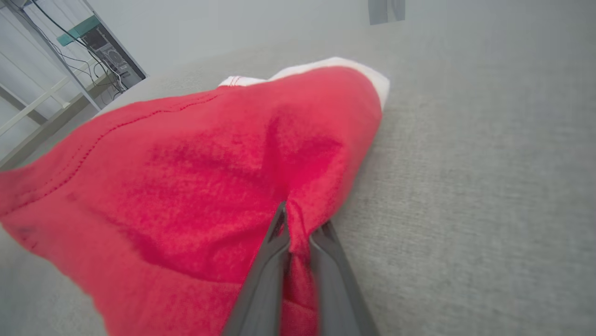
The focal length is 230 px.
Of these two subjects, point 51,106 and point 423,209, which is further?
point 51,106

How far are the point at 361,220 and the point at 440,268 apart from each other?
3.5cm

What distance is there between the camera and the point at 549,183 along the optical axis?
0.281ft

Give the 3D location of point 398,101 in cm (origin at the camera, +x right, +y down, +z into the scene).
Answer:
(6.4, -5.4, 14.4)

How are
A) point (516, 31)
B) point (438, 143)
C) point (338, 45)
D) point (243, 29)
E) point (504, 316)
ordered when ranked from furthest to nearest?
point (243, 29) > point (338, 45) > point (516, 31) > point (438, 143) > point (504, 316)

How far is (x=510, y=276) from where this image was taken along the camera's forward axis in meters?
0.07

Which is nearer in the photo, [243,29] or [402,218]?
[402,218]

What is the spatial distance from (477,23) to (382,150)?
0.16 m

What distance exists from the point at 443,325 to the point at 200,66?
0.42m

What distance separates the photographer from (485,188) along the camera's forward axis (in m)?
0.09

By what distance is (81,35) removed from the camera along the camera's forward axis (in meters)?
1.34

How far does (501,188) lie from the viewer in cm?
9.1

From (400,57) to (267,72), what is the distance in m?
0.13

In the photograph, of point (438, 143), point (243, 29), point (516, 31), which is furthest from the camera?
point (243, 29)

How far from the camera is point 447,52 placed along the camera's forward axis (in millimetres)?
162

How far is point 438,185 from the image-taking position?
0.332 ft

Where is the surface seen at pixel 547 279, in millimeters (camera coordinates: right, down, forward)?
(81, 30, 70)

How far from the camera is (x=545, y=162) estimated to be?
0.09 metres

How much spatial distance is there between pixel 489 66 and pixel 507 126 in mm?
59

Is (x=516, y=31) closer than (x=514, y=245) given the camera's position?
No

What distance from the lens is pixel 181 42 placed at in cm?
77.9

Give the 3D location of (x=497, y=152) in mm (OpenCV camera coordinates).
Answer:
(90, -15, 101)

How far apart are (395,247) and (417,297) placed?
2.0 cm
